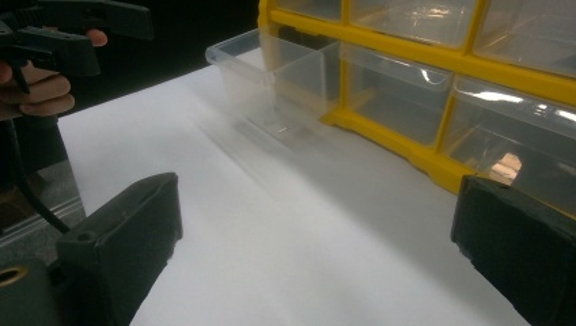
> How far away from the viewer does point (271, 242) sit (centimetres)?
25.3
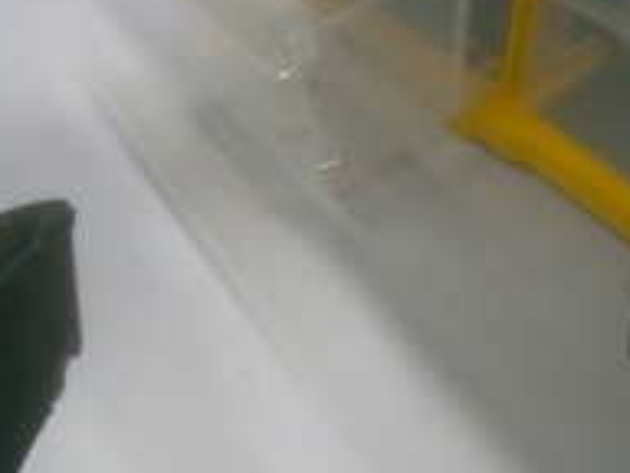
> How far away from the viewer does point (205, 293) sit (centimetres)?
27.8
